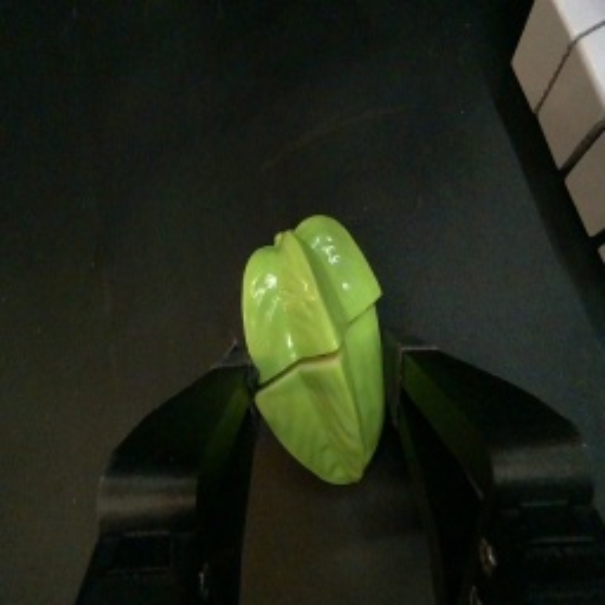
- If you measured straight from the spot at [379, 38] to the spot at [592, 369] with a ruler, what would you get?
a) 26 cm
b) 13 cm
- b)
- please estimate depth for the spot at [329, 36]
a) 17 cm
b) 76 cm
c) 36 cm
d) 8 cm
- a)
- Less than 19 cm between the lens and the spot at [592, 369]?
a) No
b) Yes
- b)
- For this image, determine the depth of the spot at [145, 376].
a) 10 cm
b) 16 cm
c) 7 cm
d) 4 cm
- b)
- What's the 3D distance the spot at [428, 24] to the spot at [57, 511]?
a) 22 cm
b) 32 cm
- a)
